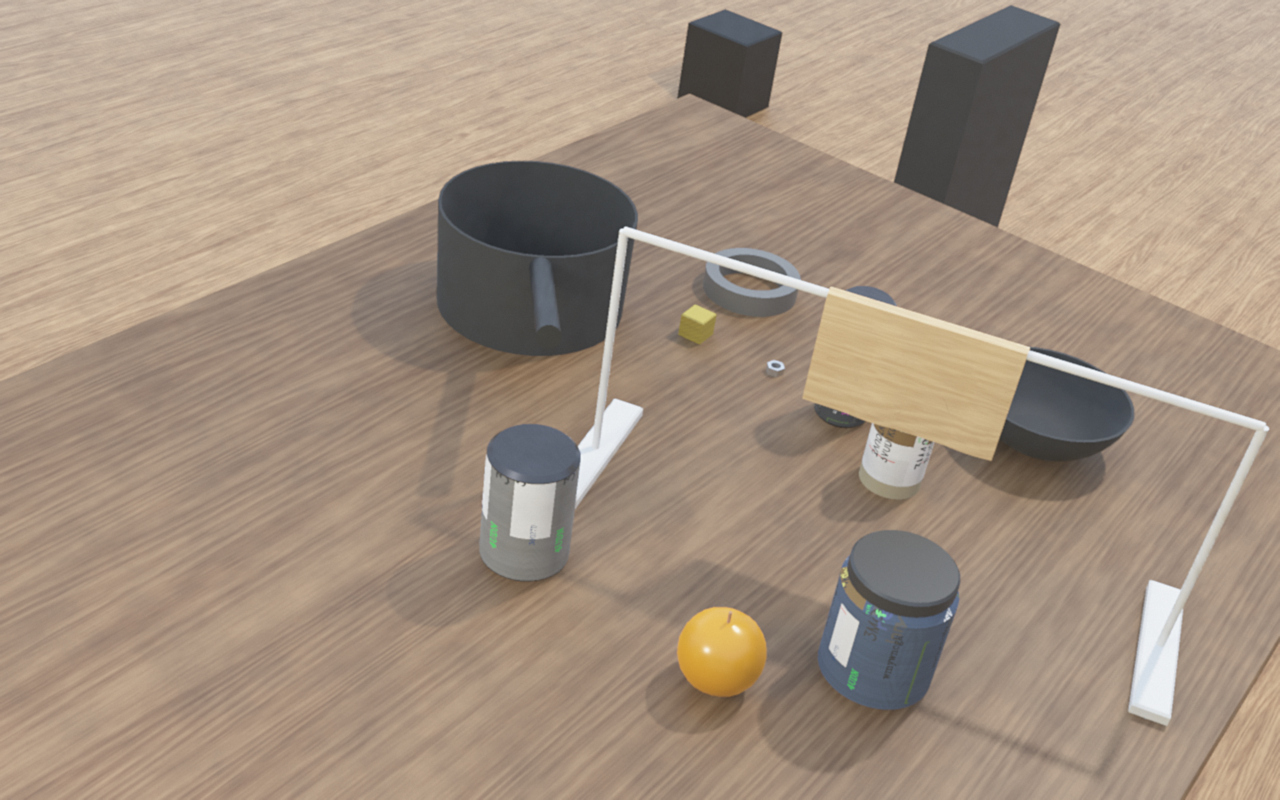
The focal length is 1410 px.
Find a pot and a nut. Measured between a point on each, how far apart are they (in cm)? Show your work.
Pot: at (531, 225), depth ≈ 152.9 cm
Nut: at (775, 368), depth ≈ 141.8 cm
Offset across the image ≈ 29.9 cm
Depth offset = 152.9 − 141.8 = 11.1 cm
Straight-line distance = √(offset across the image² + depth offset²) = √(29.9² + 11.1²) = 31.9 cm
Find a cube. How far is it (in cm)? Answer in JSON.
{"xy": [697, 324], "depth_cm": 144.0}
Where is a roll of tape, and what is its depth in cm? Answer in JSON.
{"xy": [748, 297], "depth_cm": 149.7}
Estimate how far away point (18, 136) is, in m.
2.981
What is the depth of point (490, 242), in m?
1.525
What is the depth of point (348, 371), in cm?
133.9
